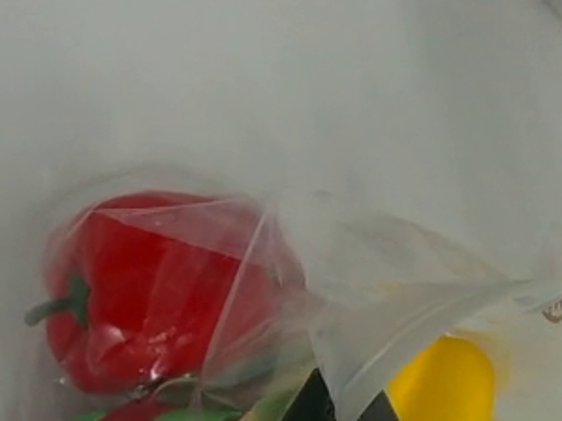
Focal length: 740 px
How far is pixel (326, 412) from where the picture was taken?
4.5 in.
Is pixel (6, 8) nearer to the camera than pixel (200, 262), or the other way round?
Pixel (200, 262).
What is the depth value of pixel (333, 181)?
14.5 in.
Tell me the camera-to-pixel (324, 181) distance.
14.4 in.
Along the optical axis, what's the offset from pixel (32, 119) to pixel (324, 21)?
2.3 in.
